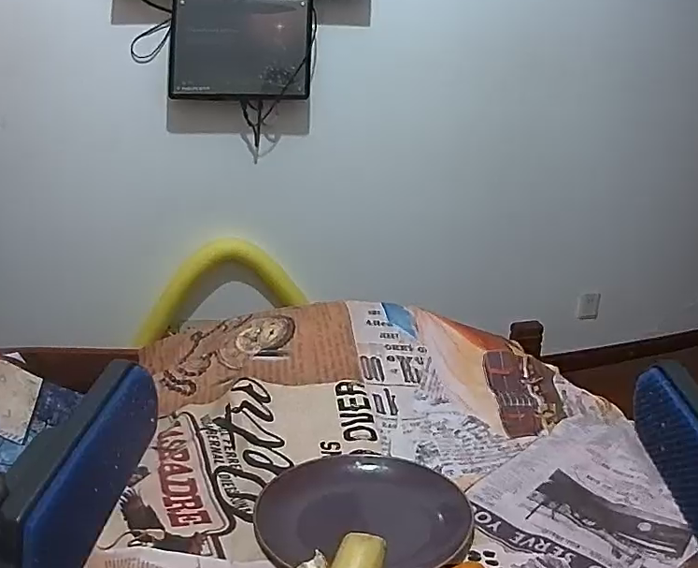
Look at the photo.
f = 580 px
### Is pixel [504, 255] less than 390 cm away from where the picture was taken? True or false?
True.

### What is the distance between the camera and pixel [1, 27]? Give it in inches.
~53.8 in.

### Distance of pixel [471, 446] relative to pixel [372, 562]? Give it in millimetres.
~282 mm.

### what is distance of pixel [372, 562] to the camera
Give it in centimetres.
~38.8 cm.

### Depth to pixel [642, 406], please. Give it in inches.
~4.2 in.

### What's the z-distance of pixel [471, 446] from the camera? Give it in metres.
~0.640 m.

